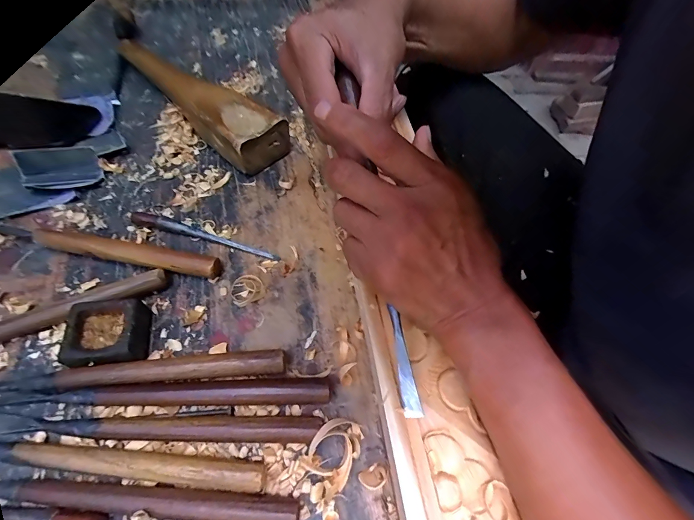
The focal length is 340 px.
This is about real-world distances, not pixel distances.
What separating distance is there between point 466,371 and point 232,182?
29.0cm

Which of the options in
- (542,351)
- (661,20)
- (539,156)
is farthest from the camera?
(539,156)

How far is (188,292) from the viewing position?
0.293 m

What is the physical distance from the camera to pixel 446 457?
217mm

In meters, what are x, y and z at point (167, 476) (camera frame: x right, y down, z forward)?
(-0.114, 0.137, 0.214)

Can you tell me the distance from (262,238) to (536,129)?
356 millimetres

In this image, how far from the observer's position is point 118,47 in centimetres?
45.9

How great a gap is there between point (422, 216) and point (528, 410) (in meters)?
0.128

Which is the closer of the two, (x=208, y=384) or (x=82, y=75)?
(x=208, y=384)

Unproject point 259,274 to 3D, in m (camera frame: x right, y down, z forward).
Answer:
(-0.079, 0.013, 0.305)

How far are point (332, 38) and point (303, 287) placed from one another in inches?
7.48

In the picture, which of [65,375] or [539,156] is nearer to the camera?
[65,375]

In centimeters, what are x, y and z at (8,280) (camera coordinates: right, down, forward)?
(-28.7, 1.8, 28.6)

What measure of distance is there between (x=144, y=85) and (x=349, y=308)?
1.305ft

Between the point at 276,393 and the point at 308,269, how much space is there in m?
0.113

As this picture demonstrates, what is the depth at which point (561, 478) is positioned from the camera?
17.3 cm

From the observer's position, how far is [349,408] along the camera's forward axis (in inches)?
9.97

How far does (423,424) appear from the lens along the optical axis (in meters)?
0.226

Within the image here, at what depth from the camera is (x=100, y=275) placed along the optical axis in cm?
29.6

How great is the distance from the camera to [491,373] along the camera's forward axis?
0.685 feet

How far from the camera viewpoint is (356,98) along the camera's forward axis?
0.780 ft

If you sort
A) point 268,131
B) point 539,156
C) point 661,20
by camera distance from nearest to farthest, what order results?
point 661,20
point 268,131
point 539,156

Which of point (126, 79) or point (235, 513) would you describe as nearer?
point (235, 513)
